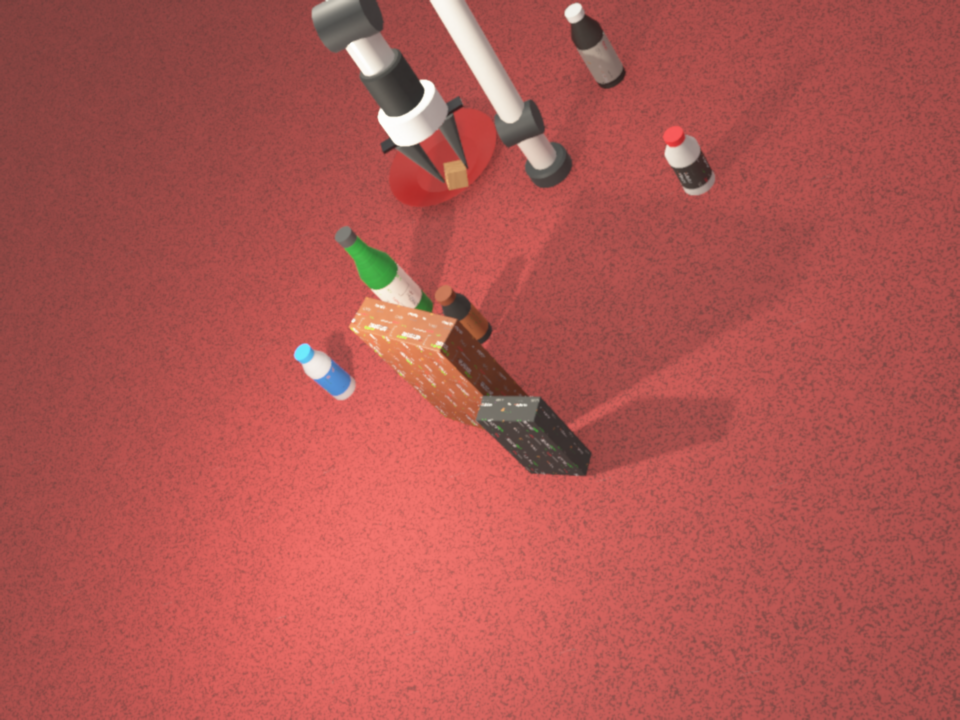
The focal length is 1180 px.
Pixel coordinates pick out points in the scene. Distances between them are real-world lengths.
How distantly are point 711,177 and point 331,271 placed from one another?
0.732 meters

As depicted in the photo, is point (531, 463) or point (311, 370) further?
point (311, 370)

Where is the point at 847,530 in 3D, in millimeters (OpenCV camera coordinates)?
(453, 210, 1450)

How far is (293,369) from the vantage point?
208.8cm

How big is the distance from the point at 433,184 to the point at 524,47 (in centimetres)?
33.1

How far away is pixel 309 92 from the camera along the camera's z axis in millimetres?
2510

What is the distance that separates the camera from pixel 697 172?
5.913 ft

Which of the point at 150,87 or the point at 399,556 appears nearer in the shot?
the point at 399,556

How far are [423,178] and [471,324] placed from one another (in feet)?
1.413

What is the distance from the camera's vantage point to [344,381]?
1.967 metres

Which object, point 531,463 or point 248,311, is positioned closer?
point 531,463

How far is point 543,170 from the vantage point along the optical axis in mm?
1987

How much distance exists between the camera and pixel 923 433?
1.466 meters

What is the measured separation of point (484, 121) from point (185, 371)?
28.87 inches

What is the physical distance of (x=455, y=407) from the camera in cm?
176.9

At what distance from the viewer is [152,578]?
1992 millimetres

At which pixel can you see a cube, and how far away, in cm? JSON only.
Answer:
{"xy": [455, 174], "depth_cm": 156.4}

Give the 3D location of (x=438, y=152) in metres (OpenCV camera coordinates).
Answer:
(-0.077, -0.387, 2.194)
